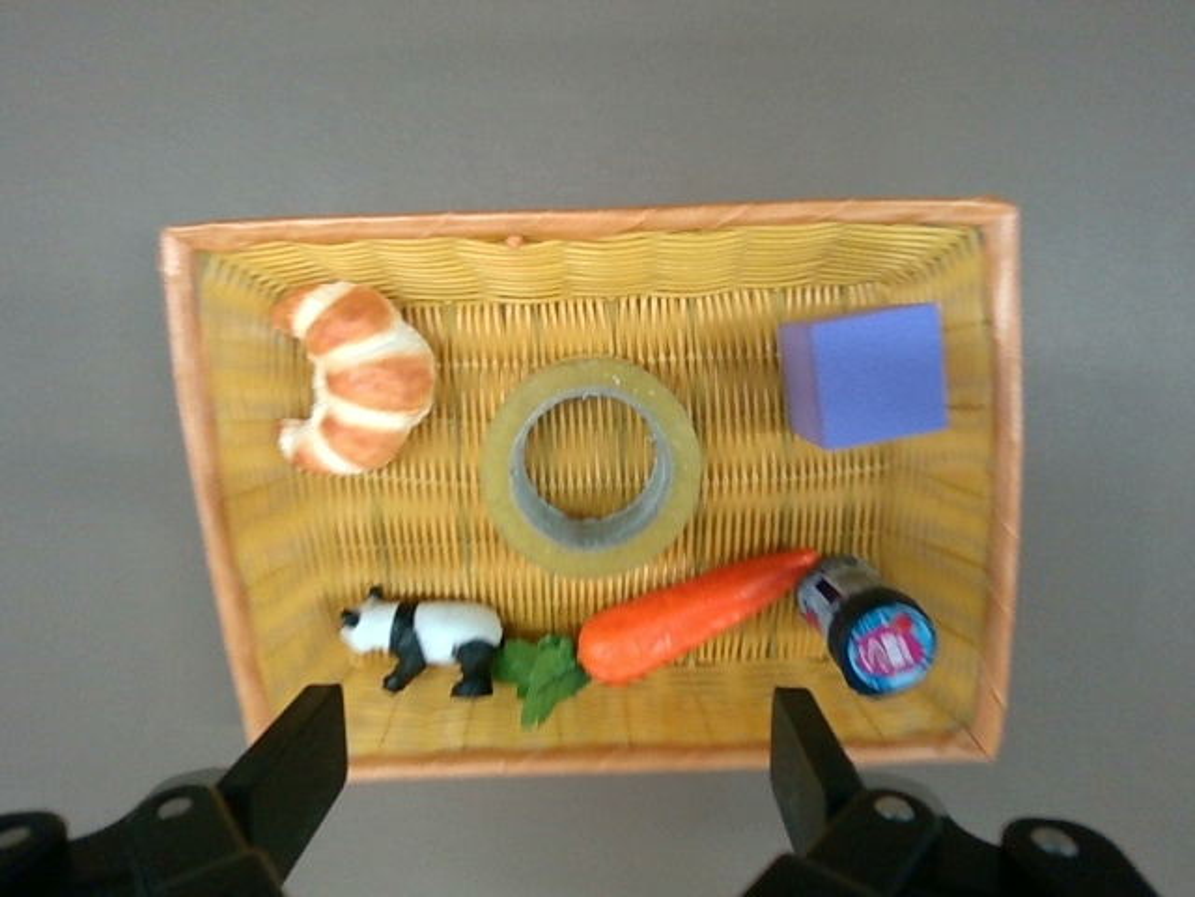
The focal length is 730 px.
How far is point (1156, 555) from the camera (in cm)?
42.6
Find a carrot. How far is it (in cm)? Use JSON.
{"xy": [641, 634], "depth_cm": 39.3}
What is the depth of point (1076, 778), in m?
0.450
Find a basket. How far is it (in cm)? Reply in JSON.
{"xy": [682, 290], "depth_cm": 38.7}
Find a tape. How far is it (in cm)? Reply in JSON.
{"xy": [574, 546], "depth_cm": 37.1}
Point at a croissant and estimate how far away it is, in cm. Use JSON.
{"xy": [370, 359], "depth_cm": 35.0}
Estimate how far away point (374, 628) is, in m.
0.395
